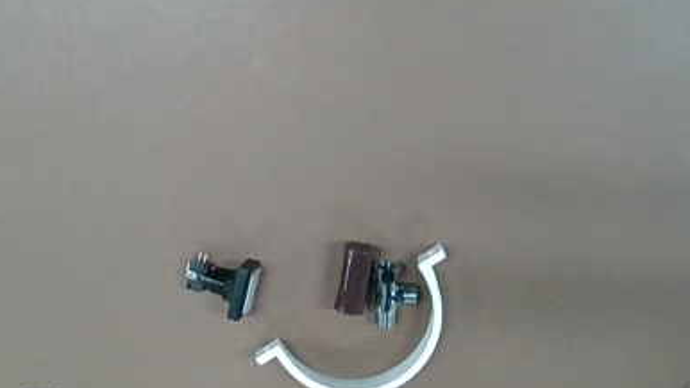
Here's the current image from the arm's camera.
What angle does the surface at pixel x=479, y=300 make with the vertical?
90°.

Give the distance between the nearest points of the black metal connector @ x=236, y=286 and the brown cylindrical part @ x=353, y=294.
70 mm.

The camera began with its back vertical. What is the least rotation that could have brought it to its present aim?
79°.

